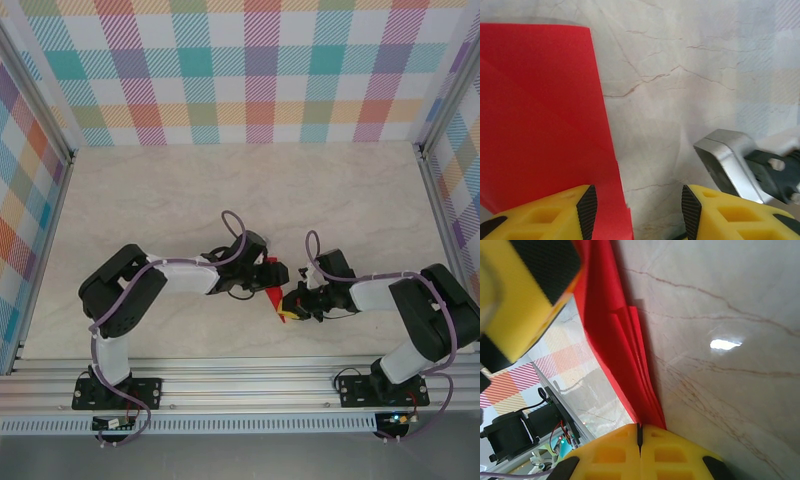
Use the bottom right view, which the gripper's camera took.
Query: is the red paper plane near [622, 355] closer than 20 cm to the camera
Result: yes
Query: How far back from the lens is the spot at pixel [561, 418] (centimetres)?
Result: 43.9
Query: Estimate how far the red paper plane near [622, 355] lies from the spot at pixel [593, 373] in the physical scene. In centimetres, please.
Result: 6.2
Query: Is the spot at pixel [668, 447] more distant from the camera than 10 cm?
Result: no
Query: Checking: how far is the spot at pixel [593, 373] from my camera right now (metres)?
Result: 0.134
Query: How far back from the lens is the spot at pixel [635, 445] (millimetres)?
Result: 69
